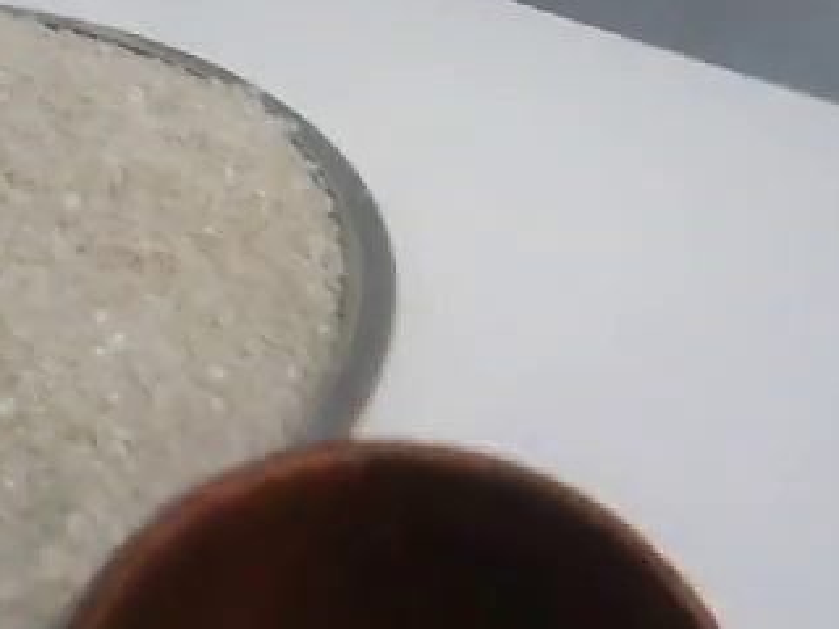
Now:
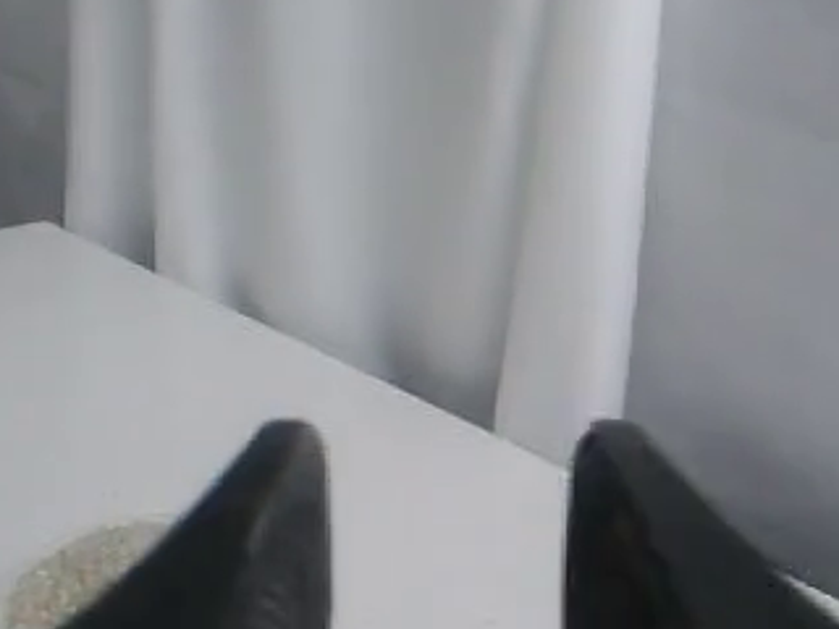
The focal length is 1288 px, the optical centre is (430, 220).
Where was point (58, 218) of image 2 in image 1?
out of view
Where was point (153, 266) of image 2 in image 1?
out of view
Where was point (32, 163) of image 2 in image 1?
out of view
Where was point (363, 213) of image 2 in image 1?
out of view
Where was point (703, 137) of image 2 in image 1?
out of view
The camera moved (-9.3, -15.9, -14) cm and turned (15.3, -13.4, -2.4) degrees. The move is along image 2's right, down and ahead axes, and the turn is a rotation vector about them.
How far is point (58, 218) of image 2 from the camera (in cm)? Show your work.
Match in image 1: out of view, so can't triangulate
Depth ≈ 118.5 cm
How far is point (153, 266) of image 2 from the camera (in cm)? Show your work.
Match in image 1: out of view, so can't triangulate
Depth ≈ 106.0 cm
